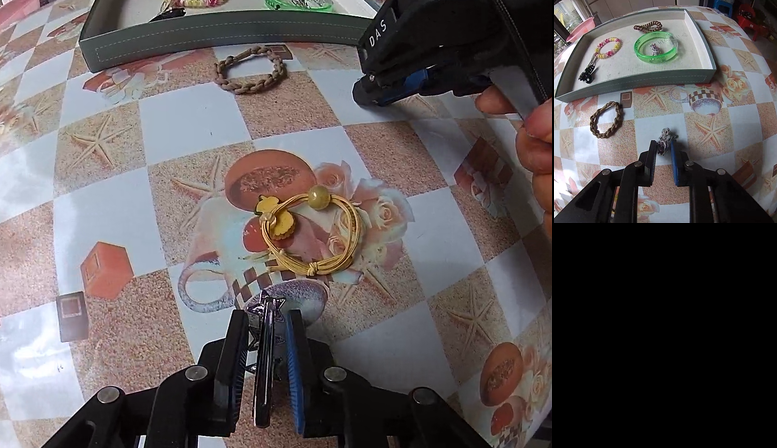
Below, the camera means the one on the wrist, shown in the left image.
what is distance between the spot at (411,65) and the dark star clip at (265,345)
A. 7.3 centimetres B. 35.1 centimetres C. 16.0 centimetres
C.
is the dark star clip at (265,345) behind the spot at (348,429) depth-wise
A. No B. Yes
B.
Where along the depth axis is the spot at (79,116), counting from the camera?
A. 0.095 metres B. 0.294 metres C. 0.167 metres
C.
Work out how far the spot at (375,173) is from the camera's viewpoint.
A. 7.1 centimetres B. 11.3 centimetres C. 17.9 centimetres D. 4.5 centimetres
C.
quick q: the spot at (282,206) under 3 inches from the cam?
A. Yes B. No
B.
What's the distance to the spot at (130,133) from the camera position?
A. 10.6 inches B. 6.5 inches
B.
